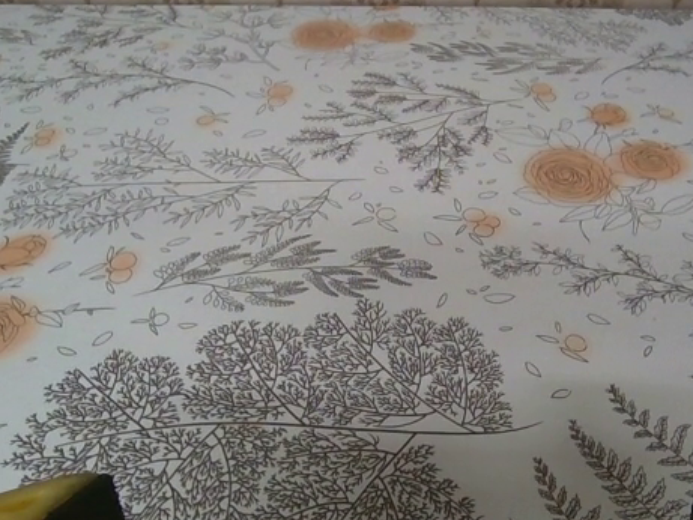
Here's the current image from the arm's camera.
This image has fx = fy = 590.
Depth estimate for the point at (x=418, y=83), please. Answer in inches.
12.5 in
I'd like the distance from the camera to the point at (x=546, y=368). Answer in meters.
0.192 m
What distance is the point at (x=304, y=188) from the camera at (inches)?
10.4 in
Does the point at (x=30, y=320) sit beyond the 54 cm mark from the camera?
No
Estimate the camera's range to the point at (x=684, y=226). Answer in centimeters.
23.2 cm
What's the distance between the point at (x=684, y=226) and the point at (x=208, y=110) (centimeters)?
23.4 cm
